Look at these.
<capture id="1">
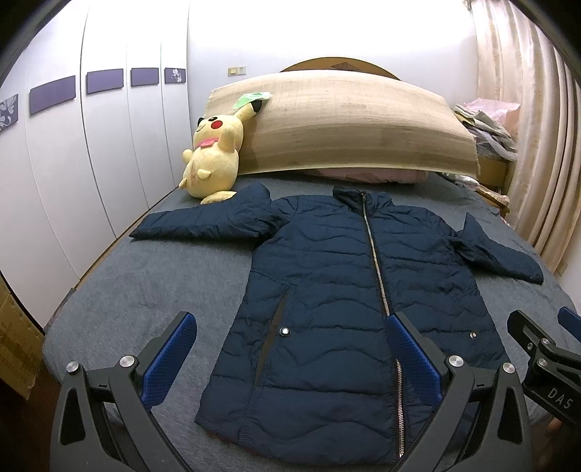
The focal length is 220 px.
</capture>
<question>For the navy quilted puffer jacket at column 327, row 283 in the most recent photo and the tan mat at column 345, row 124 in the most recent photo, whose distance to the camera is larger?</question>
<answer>the tan mat</answer>
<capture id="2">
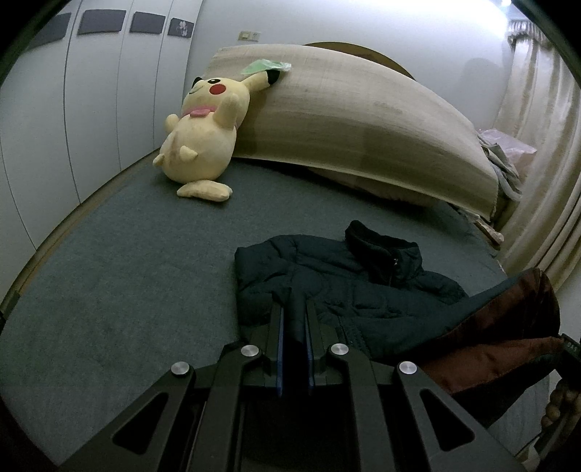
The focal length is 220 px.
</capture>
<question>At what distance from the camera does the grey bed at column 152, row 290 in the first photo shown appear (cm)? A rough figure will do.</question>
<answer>about 34 cm</answer>
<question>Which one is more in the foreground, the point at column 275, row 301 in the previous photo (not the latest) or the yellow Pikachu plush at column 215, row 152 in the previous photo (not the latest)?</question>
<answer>the point at column 275, row 301 in the previous photo (not the latest)</answer>
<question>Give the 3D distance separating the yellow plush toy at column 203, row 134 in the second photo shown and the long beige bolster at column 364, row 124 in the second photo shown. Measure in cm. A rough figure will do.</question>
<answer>about 39 cm</answer>
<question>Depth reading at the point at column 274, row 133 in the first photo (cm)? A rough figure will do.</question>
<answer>about 67 cm</answer>
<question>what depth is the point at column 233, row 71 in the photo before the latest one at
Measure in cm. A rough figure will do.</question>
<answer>about 139 cm</answer>
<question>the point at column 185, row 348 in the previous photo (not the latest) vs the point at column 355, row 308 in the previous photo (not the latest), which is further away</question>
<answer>the point at column 355, row 308 in the previous photo (not the latest)</answer>
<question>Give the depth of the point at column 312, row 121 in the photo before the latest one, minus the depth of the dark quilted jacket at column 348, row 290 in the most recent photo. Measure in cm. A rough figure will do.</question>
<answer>35 cm</answer>
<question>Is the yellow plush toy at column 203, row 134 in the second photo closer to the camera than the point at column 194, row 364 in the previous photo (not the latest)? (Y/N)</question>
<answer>N</answer>
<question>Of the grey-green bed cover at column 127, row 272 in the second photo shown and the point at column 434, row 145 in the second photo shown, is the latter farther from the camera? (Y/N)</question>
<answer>Y</answer>
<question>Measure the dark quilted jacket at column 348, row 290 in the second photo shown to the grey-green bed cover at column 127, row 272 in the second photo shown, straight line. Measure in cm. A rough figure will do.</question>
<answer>about 32 cm</answer>
